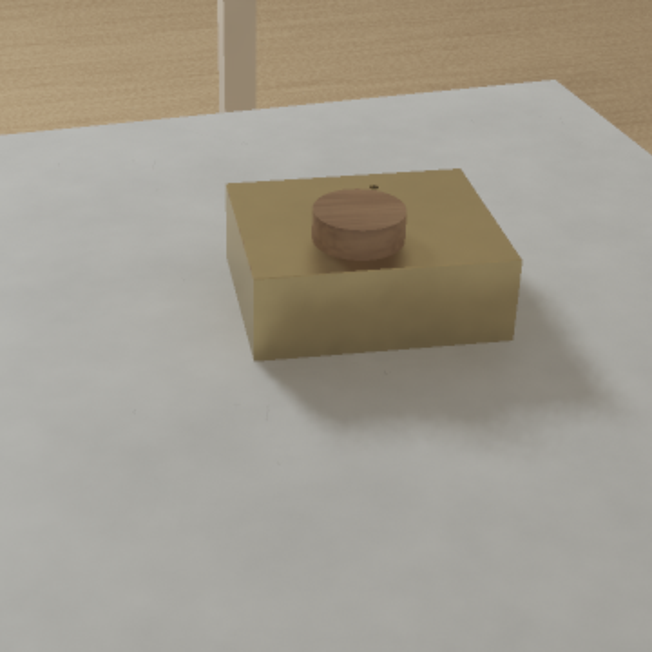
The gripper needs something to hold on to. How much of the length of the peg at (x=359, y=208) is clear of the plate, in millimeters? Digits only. 16
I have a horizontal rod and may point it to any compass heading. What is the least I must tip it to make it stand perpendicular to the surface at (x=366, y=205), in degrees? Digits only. 90
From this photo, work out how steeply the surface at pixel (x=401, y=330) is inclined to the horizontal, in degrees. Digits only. 90
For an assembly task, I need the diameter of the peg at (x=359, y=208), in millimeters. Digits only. 46
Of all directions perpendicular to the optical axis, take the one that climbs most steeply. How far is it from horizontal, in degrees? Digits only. 59
